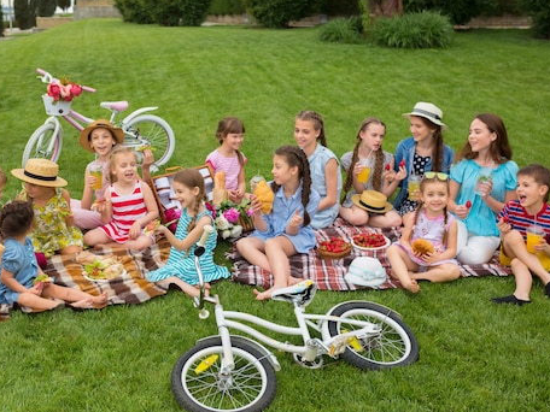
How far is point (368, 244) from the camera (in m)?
5.383
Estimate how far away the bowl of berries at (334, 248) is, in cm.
516.4
